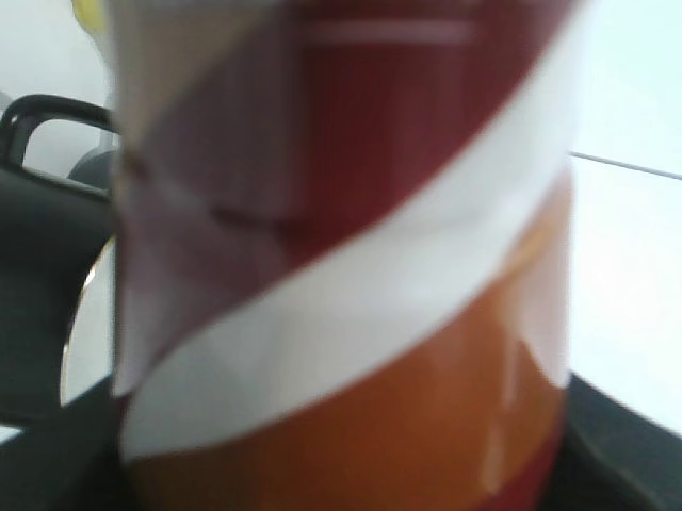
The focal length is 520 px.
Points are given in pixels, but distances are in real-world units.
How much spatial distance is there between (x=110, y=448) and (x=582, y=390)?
7.0cm

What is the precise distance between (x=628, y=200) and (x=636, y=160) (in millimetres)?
31

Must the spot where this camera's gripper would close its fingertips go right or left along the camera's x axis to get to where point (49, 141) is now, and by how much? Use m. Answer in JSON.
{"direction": "left", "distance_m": 0.137}

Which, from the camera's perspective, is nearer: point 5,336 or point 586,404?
point 586,404

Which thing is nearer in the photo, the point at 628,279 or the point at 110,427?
the point at 110,427

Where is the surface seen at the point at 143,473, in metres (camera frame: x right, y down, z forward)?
(-0.027, 0.032, 0.072)

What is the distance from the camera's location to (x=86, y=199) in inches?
6.22

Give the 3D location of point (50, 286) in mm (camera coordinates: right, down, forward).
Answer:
(-78, 13, 140)

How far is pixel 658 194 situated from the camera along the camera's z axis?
0.397 m

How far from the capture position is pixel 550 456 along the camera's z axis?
6.8 cm

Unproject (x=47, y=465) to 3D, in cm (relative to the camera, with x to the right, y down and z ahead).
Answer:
(-3.6, 2.8, 6.4)

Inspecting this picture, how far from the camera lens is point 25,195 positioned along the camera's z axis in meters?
0.153

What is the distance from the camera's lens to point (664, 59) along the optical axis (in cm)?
39.1

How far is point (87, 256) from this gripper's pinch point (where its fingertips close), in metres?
0.075

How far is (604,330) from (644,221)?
3.44 inches

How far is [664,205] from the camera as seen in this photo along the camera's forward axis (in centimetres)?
39.6

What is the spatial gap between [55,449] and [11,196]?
0.359 feet

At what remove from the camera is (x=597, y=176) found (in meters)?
0.394

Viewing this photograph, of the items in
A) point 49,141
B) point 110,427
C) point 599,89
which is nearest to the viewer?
point 110,427

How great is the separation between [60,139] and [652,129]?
39.5 centimetres

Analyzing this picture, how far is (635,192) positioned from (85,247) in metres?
0.386

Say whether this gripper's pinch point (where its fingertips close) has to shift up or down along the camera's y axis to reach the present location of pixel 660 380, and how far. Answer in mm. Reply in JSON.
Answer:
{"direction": "down", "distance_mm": 84}

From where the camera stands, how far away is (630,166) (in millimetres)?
397

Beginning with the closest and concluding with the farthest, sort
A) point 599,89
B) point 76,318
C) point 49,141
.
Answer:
1. point 76,318
2. point 49,141
3. point 599,89

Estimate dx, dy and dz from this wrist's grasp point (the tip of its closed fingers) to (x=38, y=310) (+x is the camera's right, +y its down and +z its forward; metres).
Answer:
(-0.079, -0.006, 0.018)

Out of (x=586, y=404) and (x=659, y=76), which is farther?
(x=659, y=76)

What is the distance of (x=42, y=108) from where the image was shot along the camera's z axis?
18.4 centimetres
